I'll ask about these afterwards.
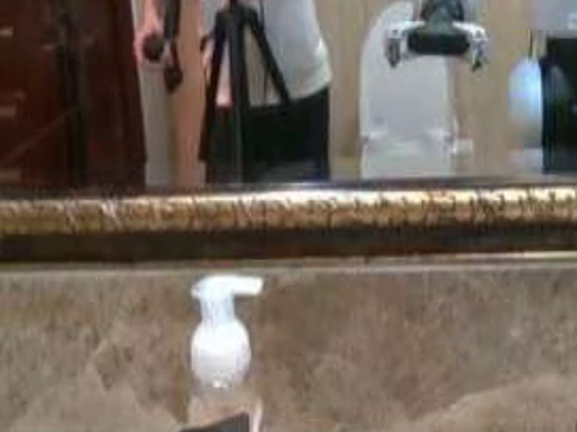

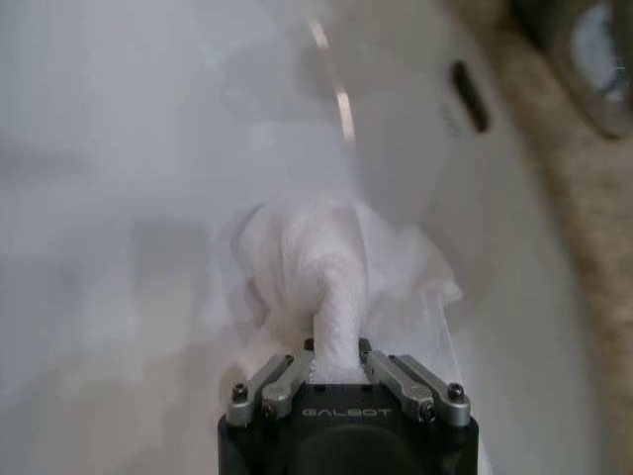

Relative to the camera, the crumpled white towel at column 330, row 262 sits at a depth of 19.0 cm.
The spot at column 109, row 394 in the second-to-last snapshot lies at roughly 66.0 cm from the camera.
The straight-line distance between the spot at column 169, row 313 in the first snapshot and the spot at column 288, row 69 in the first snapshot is 61.6 cm.
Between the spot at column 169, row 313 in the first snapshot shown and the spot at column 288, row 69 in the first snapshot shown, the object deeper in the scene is the spot at column 288, row 69 in the first snapshot shown.
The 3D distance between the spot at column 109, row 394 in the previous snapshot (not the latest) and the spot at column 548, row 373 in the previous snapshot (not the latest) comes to 39.3 cm.
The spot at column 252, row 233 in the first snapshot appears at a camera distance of 59.5 cm.
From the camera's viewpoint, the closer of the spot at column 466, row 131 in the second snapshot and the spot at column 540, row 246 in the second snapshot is the spot at column 540, row 246 in the second snapshot.
